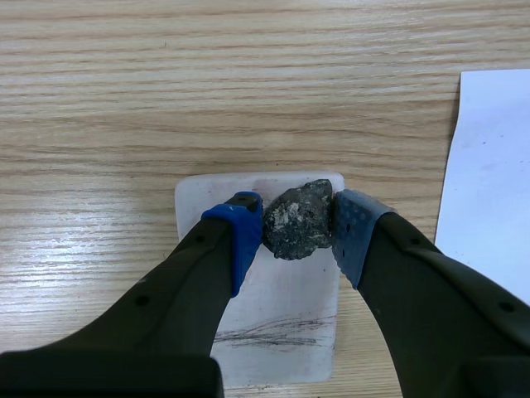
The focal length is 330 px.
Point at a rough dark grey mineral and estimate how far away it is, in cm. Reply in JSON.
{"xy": [296, 220], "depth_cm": 13.1}
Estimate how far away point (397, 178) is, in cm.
13.2
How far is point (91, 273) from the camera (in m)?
0.146
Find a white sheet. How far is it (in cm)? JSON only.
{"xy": [483, 232], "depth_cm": 14.0}
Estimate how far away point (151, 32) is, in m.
0.112
